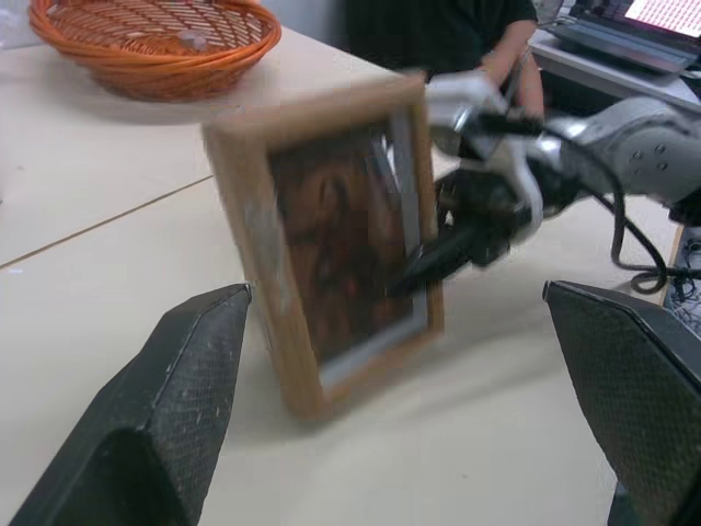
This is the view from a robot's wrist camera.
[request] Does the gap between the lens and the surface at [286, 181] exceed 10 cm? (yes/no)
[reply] yes
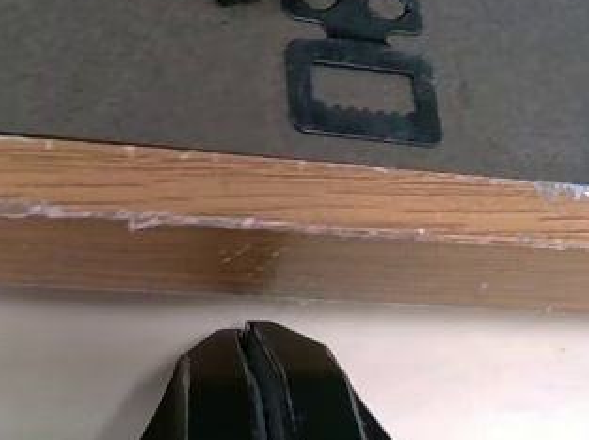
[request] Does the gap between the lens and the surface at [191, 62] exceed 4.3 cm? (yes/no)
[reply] yes
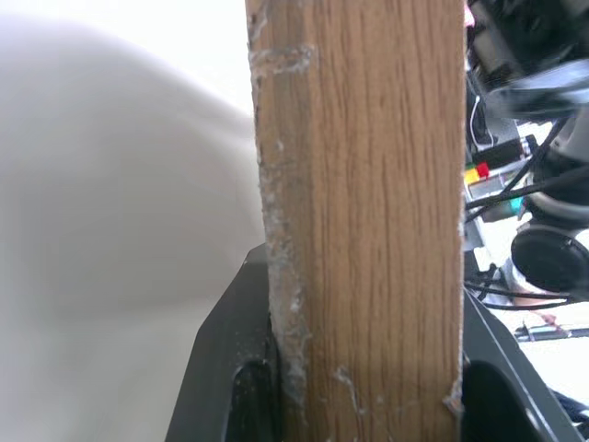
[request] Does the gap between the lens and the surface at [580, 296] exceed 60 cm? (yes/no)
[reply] no
